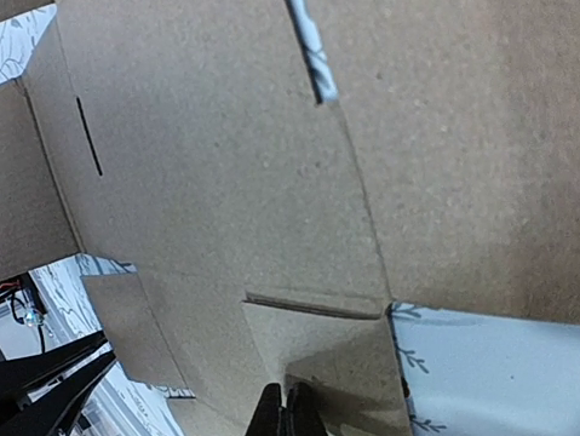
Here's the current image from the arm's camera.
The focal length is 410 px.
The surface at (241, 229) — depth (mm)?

90

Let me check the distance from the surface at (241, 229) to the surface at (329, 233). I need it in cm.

2.5

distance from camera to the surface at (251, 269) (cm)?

9.3

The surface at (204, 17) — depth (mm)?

73

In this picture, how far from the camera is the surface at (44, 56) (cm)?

14.6

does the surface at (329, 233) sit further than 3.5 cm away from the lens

Yes

